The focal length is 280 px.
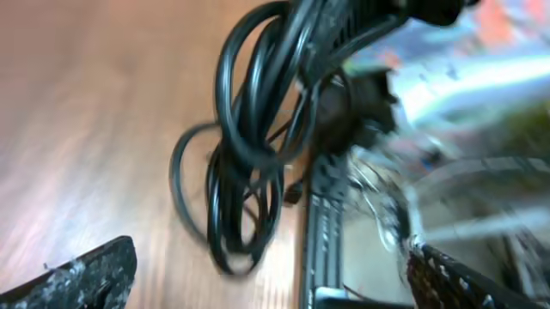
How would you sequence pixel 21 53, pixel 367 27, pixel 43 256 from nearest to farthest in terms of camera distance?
pixel 367 27
pixel 43 256
pixel 21 53

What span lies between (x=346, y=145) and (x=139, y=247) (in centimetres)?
29.8

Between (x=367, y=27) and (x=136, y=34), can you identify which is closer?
(x=367, y=27)

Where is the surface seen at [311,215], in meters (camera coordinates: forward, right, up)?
(0.414, 0.053, -0.090)

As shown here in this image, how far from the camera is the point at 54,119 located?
1.102 ft

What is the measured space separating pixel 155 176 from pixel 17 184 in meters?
0.14

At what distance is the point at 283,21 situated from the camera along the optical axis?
0.11 meters

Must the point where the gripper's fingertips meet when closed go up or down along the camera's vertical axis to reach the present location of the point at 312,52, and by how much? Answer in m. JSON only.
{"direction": "up", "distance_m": 0.075}

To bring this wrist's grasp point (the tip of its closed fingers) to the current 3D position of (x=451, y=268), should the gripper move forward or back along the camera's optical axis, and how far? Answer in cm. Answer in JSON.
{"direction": "back", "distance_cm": 2.1}

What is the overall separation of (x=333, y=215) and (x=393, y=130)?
0.511 feet

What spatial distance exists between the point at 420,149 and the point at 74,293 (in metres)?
1.70

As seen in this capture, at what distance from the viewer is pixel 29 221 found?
291mm

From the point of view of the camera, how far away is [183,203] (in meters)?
0.36

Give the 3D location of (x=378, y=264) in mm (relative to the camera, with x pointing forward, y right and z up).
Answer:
(1466, 542, -580)

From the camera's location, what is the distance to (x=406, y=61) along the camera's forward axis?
1006 millimetres

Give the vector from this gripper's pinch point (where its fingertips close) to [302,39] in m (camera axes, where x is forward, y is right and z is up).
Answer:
(0.015, 0.012, 0.079)

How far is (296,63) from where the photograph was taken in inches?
4.38

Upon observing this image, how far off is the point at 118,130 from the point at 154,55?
0.447 feet

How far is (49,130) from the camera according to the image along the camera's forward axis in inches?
12.99

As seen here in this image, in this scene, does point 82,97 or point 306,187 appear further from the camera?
point 306,187

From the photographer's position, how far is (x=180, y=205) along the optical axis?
1.183 feet

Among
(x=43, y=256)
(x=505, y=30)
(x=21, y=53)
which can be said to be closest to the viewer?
(x=43, y=256)

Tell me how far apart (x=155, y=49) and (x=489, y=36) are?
99.7 cm

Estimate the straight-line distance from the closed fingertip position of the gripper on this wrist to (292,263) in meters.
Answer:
0.32

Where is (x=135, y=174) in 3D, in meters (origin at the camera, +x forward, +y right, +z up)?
(0.351, -0.177, -0.025)

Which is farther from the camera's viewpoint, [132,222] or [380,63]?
[380,63]

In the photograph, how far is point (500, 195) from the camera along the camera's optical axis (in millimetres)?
1361
